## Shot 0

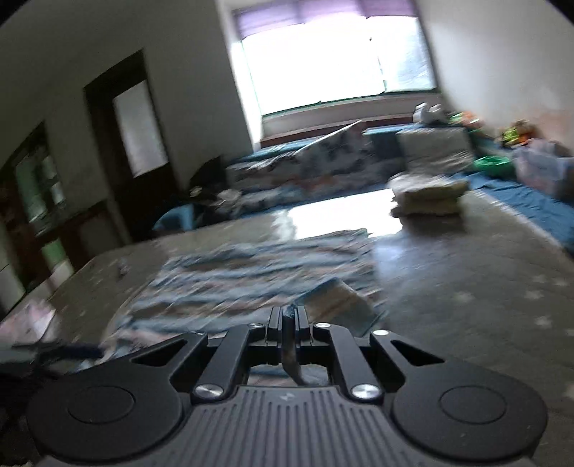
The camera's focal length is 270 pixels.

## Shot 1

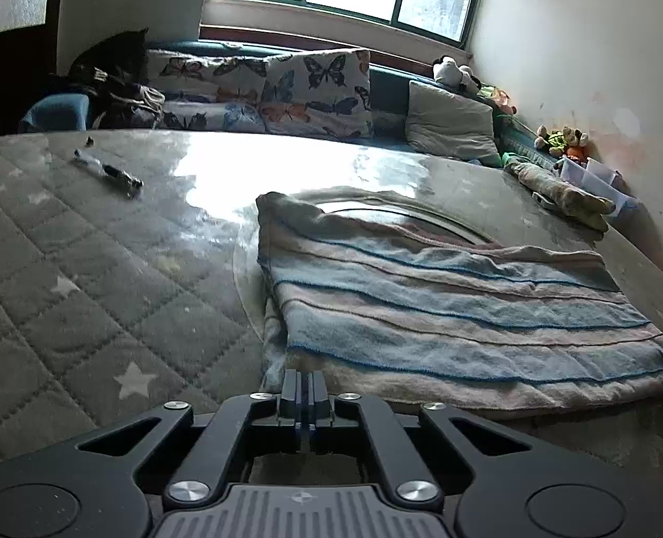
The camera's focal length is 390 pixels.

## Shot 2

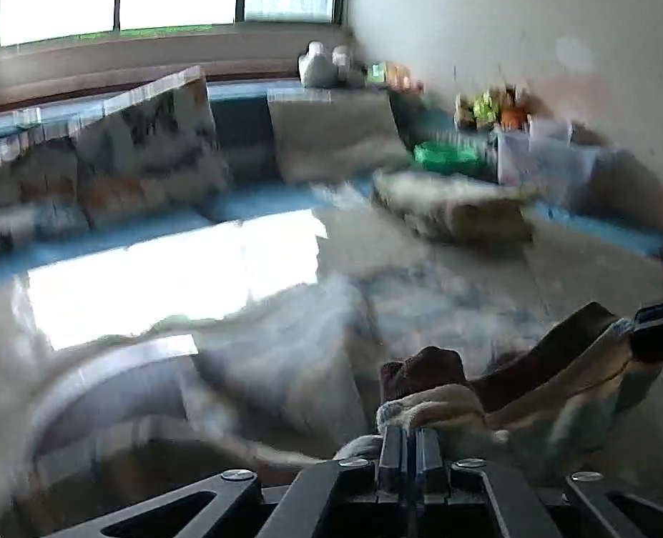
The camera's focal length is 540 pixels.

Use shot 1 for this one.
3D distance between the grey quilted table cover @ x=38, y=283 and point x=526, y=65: 292.6 cm
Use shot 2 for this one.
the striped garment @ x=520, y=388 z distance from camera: 19.9 cm
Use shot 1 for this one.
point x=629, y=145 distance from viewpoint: 157.6 cm
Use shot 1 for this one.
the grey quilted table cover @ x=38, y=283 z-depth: 21.5 cm
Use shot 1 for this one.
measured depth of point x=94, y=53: 140.5 cm
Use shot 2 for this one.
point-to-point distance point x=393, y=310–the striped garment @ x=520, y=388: 26.8 cm
